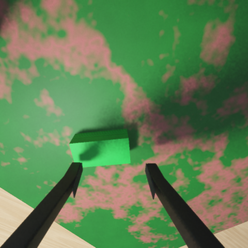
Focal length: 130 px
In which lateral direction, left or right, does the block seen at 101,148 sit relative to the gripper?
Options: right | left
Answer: left
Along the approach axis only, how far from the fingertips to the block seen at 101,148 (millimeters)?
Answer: 10 millimeters.
